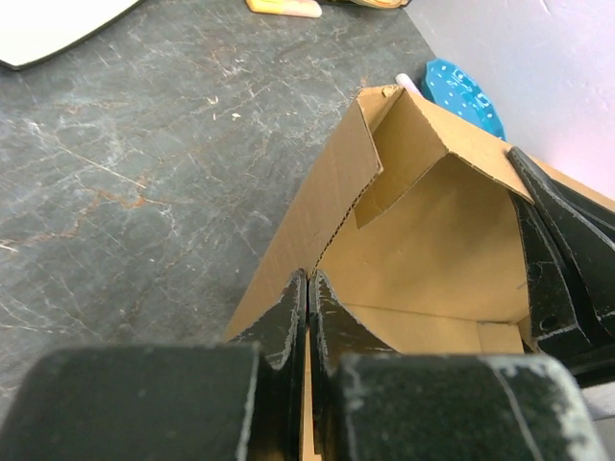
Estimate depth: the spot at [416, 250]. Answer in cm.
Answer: 29.9
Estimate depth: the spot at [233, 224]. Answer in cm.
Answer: 30.6
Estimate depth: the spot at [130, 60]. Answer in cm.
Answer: 31.5
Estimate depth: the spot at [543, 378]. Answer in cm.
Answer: 3.2
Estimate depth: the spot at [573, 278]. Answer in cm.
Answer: 17.3
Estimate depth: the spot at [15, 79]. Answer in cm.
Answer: 25.7
